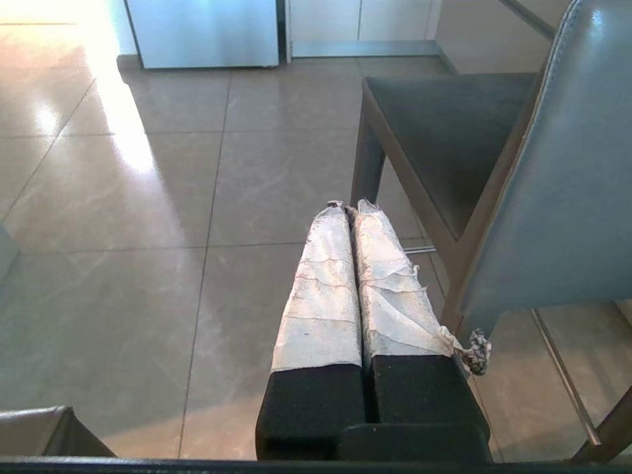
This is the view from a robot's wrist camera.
Let me know the depth of the surface at column 403, row 41. In millimetres, please. Digits only. 2002
How far does the surface at column 203, row 333 sit from the surface at column 183, row 170? In millimetres, please. Digits only. 636
What is the distance between the surface at column 251, row 168 and the surface at column 548, row 141, measured point to point? In millimetres, please. Digits only. 1213
Could you check if the surface at column 203, row 333 is closer to the camera than 400 mm? (Y/N) N
